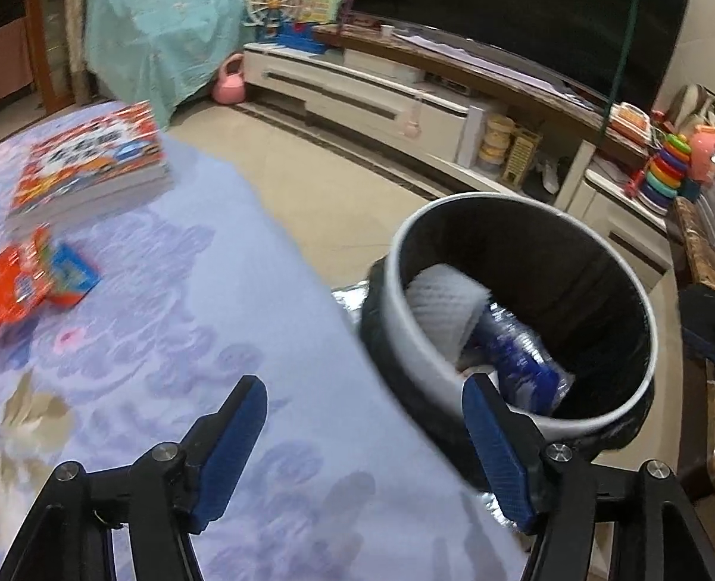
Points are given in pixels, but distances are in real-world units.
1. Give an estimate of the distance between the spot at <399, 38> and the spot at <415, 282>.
~1193 mm
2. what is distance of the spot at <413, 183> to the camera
~1207 mm
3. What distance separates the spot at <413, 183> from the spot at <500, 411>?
~1194 mm
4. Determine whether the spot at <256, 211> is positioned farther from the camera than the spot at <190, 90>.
no
